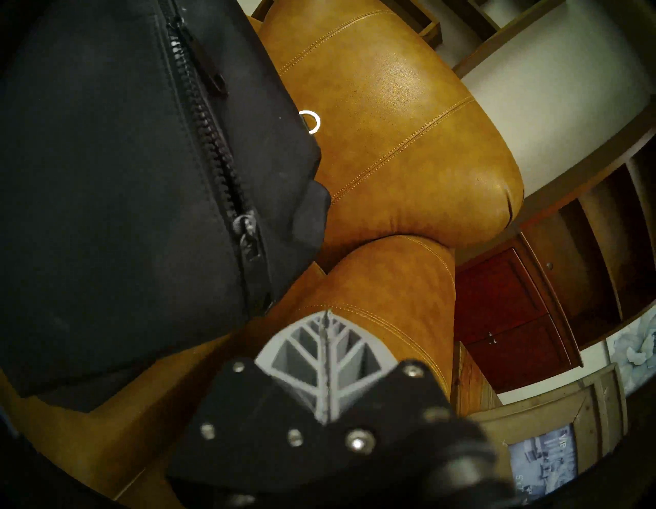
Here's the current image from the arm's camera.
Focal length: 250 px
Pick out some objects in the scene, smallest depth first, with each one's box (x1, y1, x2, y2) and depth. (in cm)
tan leather sofa: [0, 0, 523, 508]; 48.4 cm
wooden shelf: [381, 0, 442, 48]; 106.0 cm
red wooden cabinet: [467, 314, 574, 393]; 114.2 cm
red wooden cabinet: [454, 248, 548, 349]; 114.5 cm
wooden shelf: [251, 0, 275, 22]; 126.4 cm

